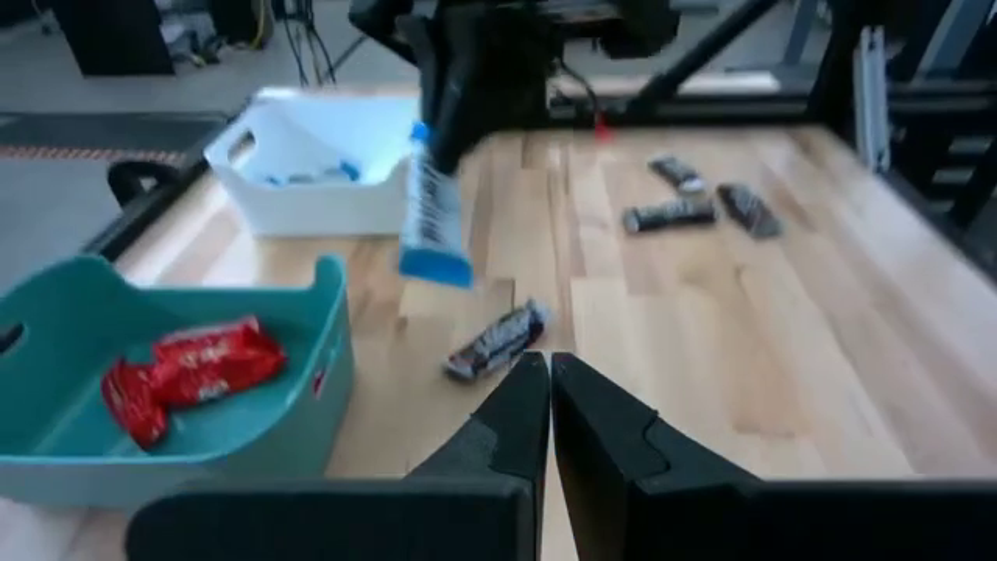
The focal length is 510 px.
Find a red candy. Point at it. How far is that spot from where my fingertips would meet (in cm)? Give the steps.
Where the fingertips would meet: pixel (549, 373), depth ≈ 11.0 cm
Red candy: pixel (126, 388), depth ≈ 30.4 cm
Forward = object depth - fingertip depth = 30.4 - 11.0 = 19.4 cm
Right of the fingertips ≈ -23.9 cm
Down from the fingertips ≈ 4.4 cm
Distance = √(forward² + right² + down²) = √(19.4² + (-23.9)² + 4.4²) = 31.1 cm
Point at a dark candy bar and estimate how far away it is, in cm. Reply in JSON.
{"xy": [745, 208], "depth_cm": 44.9}
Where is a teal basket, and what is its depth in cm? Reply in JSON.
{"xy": [81, 320], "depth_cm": 32.5}
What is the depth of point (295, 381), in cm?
33.0
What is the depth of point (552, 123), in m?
0.615
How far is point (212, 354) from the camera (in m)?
0.318
